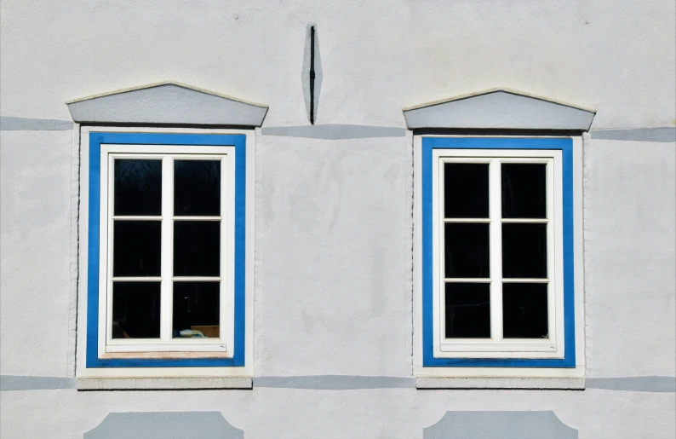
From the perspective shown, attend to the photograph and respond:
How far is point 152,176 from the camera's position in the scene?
16.8ft

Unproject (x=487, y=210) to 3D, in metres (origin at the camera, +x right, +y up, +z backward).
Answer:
(1.03, 0.06, -5.23)

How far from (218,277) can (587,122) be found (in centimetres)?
271

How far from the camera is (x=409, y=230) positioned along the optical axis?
510 centimetres

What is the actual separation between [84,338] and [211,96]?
5.94ft

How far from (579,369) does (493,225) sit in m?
1.14

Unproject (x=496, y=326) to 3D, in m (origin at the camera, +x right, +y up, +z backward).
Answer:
(1.08, -0.72, -5.16)

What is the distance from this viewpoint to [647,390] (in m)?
5.12

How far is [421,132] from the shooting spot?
16.9 ft

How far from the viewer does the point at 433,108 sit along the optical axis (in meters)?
5.10

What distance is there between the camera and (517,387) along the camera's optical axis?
5066 mm

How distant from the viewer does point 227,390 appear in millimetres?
5031

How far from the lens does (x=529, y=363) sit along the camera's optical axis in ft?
16.8

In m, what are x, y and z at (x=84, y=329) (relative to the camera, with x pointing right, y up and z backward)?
(-1.68, -0.73, -5.04)

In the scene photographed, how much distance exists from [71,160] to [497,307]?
3015 mm

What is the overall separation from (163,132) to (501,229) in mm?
2390

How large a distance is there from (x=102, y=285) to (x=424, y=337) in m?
2.18

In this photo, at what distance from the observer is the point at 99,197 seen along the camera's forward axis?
5066 mm
